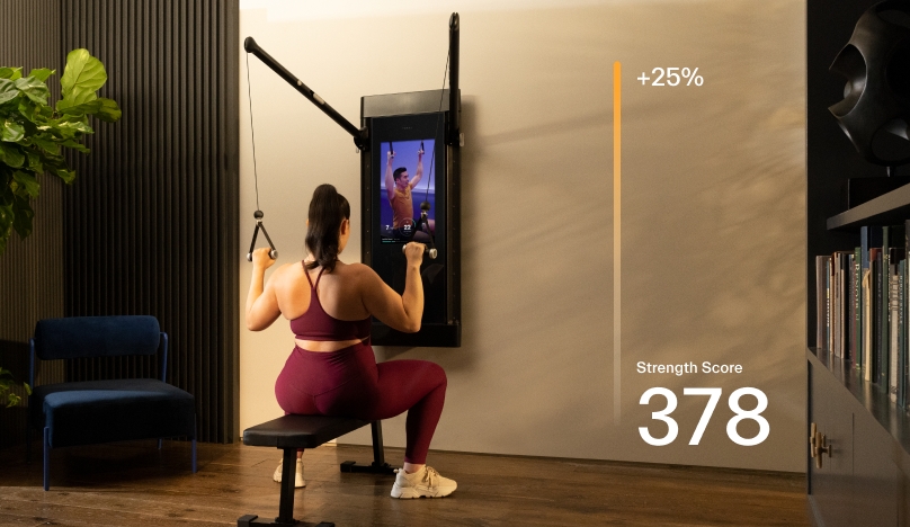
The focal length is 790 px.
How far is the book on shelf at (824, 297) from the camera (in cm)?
276.2
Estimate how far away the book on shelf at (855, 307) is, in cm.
217.2
